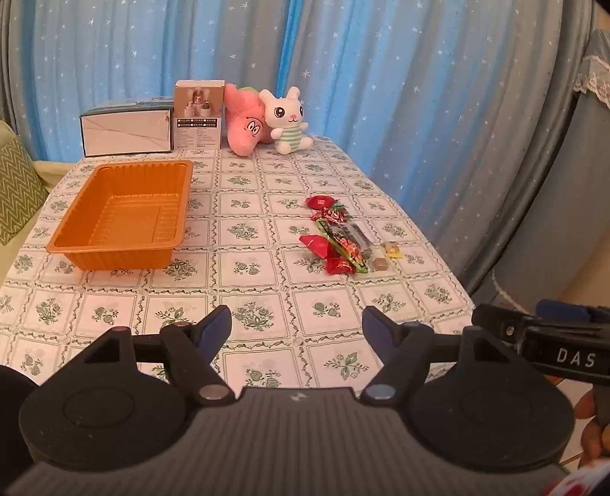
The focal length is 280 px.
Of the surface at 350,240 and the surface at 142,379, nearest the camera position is the surface at 142,379.
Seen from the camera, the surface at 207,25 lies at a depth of 28.7 in.
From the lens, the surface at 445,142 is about 39.8 in away.
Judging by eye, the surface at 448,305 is 16.3 in from the camera.
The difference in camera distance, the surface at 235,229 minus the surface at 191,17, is -9.0 in.
